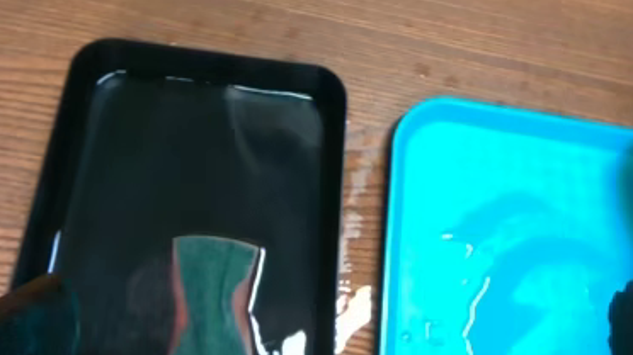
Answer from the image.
If the gripper swept sideways toward the green sponge, which of its sides, left or right, would the gripper reach last, as seen from the camera?
left
Suppose a check flags an error unless the green sponge sits right of the gripper from the camera's view. Would the check pass?
no
Which border of the frame, right or left, lies nearest the turquoise tray @ (514, 311)?
right
